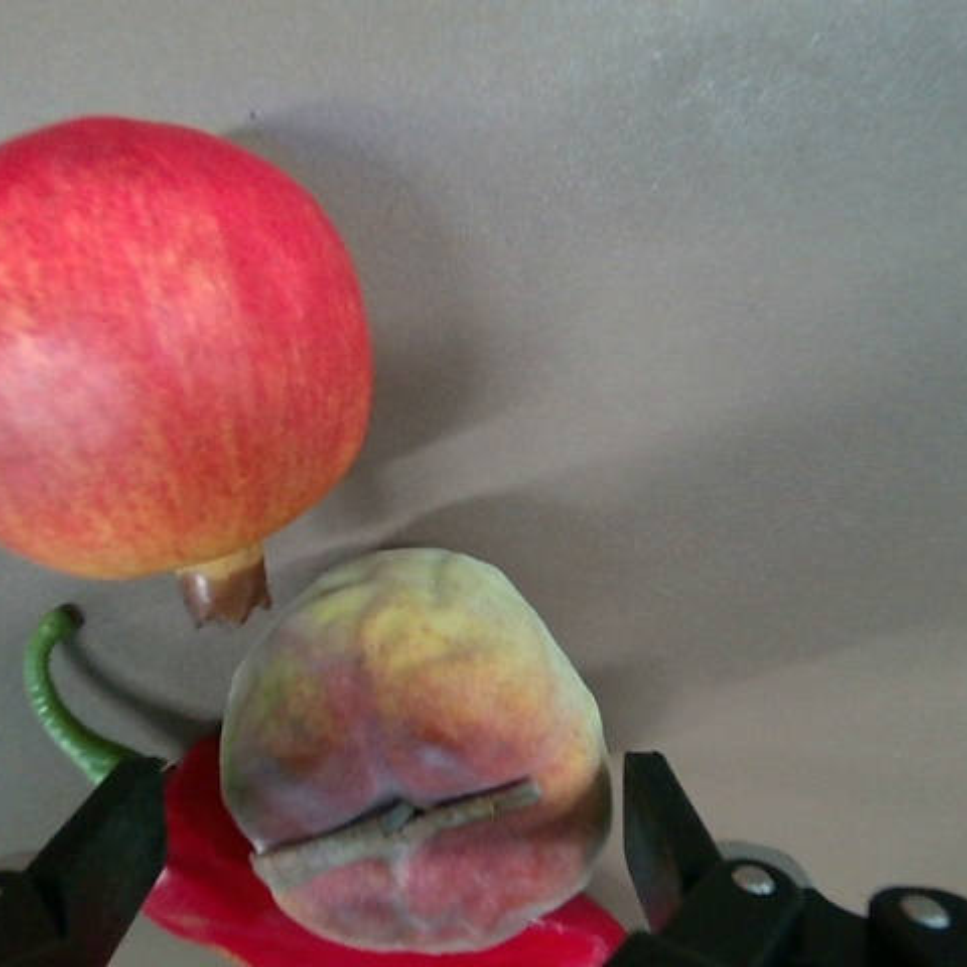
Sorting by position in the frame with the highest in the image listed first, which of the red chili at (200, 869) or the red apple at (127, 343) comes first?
The red apple.
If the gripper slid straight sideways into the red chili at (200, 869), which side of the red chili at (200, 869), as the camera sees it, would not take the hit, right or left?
Left.
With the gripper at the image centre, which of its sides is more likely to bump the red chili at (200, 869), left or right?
Left.
